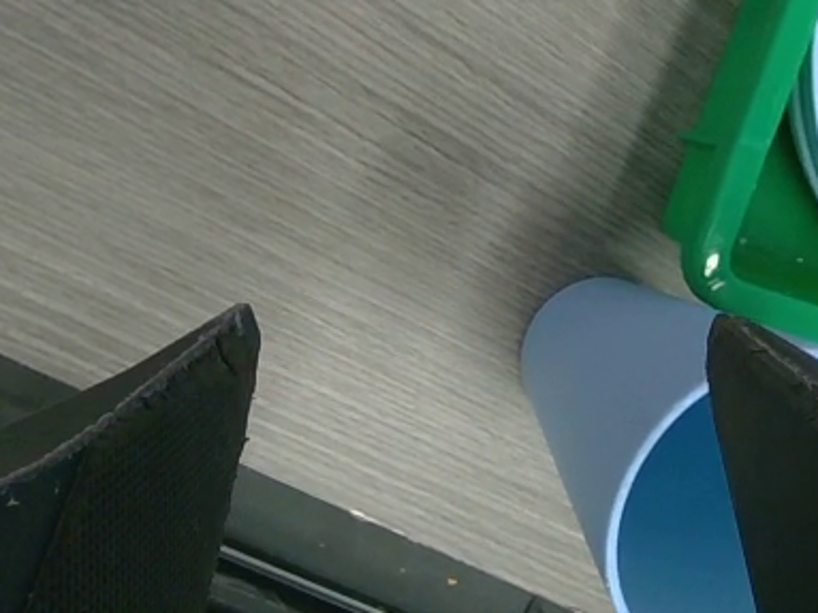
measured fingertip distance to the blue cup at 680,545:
13 centimetres.
